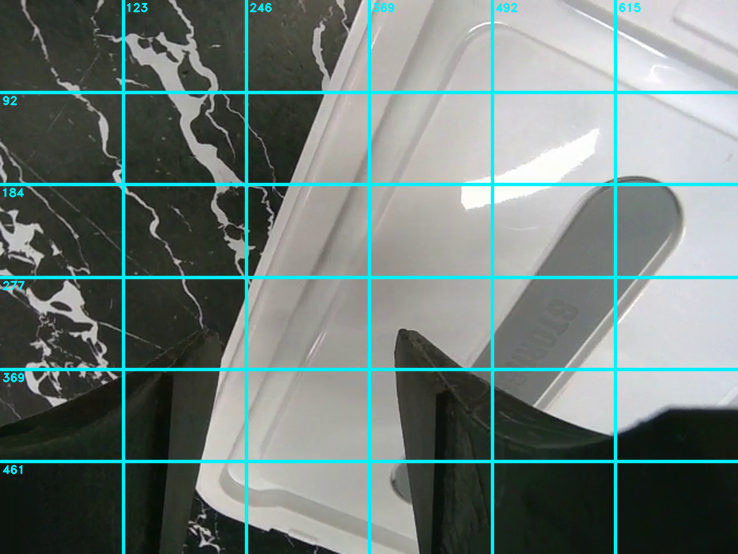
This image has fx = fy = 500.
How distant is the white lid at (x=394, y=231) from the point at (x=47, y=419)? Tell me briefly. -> That's roughly 128 mm.
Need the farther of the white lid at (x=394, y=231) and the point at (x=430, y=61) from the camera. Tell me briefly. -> The white lid at (x=394, y=231) is more distant.
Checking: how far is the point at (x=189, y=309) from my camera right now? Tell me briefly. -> Somewhere near 215 mm.
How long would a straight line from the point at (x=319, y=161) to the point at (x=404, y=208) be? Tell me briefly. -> Approximately 34 mm.
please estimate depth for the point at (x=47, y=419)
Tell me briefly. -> The camera is 78 mm from the point at (x=47, y=419).
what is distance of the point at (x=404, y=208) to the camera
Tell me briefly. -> About 179 mm from the camera.
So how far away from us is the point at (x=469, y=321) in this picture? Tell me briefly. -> Roughly 196 mm from the viewpoint.
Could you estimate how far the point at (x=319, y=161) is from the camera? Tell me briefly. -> Roughly 173 mm.
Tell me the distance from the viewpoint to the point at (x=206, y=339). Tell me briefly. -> Approximately 131 mm.
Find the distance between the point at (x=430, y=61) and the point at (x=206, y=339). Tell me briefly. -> Best guess: 108 mm.
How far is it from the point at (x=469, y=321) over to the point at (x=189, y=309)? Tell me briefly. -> Best guess: 119 mm.
